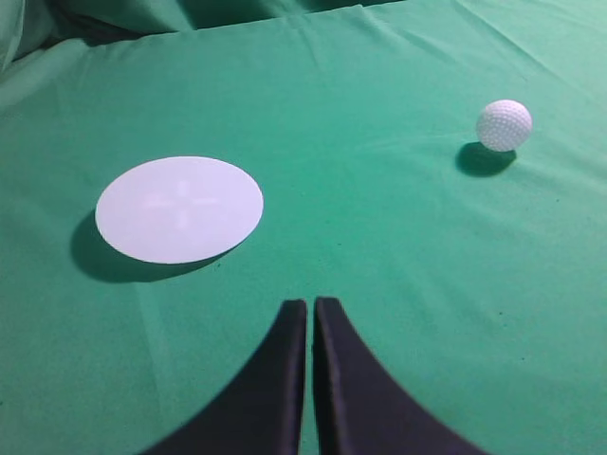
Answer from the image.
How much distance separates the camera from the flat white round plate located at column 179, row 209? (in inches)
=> 13.4 inches.
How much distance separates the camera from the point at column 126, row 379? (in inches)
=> 9.8 inches.
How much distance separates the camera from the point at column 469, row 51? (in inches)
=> 20.6 inches.
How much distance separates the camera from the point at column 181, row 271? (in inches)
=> 12.0 inches.
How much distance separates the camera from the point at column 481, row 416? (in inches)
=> 8.6 inches.
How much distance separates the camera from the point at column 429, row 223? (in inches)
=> 12.6 inches.
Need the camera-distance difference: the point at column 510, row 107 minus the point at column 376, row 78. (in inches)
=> -5.6 inches.
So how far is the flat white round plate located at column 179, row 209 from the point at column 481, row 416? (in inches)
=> 9.2 inches.
